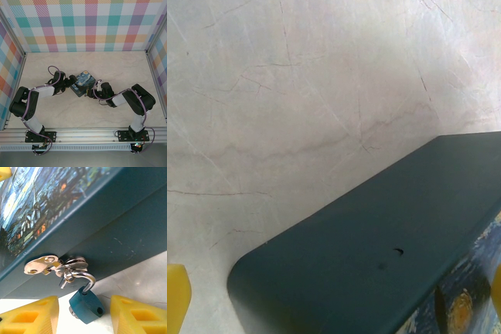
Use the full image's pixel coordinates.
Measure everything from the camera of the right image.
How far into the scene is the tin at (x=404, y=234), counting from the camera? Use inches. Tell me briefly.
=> The tin at (x=404, y=234) has a depth from the camera of 3.9 inches.
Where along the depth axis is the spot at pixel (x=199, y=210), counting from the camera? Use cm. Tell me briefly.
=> Relative to the camera, the spot at pixel (x=199, y=210) sits at a depth of 11.1 centimetres.
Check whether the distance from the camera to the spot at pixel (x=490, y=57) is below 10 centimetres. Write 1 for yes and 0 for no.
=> 0
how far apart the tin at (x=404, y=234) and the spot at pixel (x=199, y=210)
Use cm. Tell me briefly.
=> The distance separating the tin at (x=404, y=234) and the spot at pixel (x=199, y=210) is roughly 7.4 centimetres.
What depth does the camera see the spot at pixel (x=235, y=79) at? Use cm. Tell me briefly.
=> The depth of the spot at pixel (x=235, y=79) is 11.9 centimetres.
